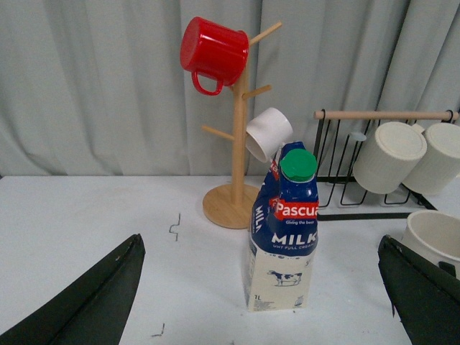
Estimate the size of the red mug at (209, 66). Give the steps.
Actual size ≈ 8.6 cm
Endpoints: (201, 92), (222, 26)
Apparent size = sqrt((222 - 201)^2 + (92 - 26)^2) = 69 px
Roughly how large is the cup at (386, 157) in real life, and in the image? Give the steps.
Actual size ≈ 12.2 cm
Endpoints: (363, 187), (413, 125)
Apparent size = sqrt((413 - 363)^2 + (187 - 125)^2) = 80 px
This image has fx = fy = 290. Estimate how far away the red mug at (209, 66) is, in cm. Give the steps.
Depth = focal length * actual size / apparent size = 290 * 8.6 / 69 = 36.1 cm
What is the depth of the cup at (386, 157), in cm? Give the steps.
Depth = focal length * actual size / apparent size = 290 * 12.2 / 80 = 44.2 cm
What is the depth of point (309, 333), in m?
0.335
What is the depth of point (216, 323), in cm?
34.4
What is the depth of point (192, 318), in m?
0.349
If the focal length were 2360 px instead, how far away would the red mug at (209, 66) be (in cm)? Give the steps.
Depth = focal length * actual size / apparent size = 2360 * 8.6 / 69 = 294.1 cm
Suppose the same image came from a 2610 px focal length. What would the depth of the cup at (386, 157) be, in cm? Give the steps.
Depth = focal length * actual size / apparent size = 2610 * 12.2 / 80 = 398.0 cm
